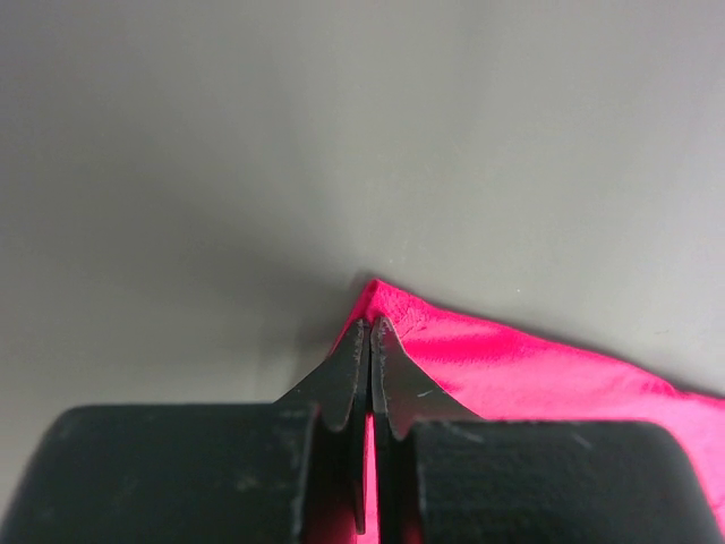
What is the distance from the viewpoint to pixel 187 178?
11.2cm

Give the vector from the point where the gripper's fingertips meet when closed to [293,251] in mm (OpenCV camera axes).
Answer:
(-23, -26, -17)

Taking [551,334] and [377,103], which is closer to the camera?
[377,103]

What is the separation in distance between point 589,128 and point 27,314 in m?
0.184

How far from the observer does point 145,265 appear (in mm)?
117

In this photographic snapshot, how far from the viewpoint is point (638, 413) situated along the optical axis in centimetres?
24.1

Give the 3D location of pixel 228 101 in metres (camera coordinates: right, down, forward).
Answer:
(-0.035, -0.042, 0.109)

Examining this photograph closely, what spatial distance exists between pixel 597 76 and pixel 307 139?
0.347ft

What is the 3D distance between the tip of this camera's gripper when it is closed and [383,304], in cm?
1.0

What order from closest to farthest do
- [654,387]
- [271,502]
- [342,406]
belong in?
1. [271,502]
2. [342,406]
3. [654,387]

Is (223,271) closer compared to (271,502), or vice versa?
(271,502)

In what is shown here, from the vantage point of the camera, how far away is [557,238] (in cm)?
17.5

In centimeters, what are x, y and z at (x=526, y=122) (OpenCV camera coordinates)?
(5.3, -5.0, 14.7)

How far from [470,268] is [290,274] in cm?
6.7

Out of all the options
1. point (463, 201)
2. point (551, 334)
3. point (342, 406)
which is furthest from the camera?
point (551, 334)

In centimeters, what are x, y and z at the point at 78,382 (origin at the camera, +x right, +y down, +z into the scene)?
(-8.1, 3.0, 12.2)

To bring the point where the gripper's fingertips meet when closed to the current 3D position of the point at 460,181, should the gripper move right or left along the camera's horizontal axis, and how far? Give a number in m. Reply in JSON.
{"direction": "right", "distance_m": 0.030}

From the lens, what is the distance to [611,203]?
18.0 centimetres

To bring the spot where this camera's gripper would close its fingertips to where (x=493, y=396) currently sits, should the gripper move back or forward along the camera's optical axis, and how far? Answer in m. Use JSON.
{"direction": "forward", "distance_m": 0.043}

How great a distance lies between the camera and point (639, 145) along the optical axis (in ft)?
0.570

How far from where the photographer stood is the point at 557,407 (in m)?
0.213

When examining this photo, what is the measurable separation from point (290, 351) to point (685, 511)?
4.96 inches

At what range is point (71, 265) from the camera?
10.9 centimetres

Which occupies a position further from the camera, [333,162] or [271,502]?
[333,162]

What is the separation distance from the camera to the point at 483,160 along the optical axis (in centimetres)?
14.6

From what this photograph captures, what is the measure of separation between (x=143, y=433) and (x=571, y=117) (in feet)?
0.539

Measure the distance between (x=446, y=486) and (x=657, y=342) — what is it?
0.261 m
